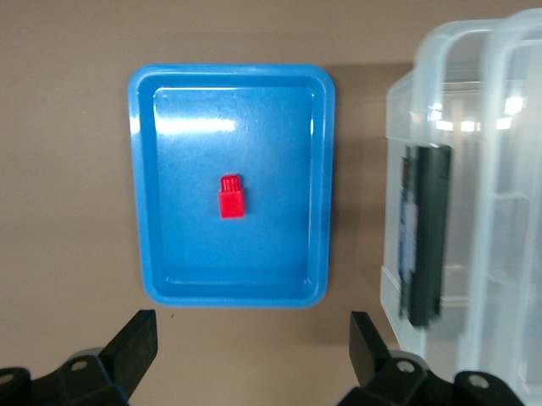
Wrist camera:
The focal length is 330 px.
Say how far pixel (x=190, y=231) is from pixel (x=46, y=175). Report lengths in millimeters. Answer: 218
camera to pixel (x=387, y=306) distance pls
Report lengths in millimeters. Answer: 460
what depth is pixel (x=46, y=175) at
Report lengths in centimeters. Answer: 46.2
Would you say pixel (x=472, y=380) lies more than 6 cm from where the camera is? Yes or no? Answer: yes
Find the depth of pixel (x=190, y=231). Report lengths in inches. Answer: 18.9
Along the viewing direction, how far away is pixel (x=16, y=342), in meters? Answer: 0.519
